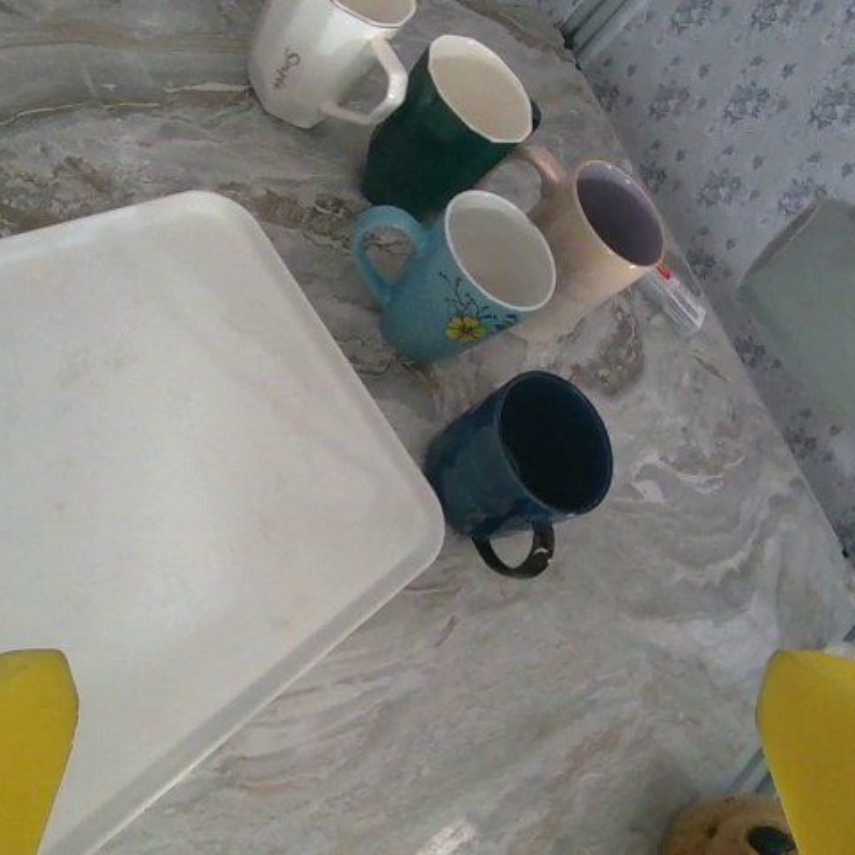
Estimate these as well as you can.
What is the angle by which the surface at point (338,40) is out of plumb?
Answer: Around 3 deg.
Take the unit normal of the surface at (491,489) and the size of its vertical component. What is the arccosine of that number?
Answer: Around 85 deg.
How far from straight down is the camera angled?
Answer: Around 40 deg.
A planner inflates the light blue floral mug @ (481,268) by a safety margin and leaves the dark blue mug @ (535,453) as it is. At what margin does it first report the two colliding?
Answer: Around 1 in.
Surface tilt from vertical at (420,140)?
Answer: Around 7 deg.
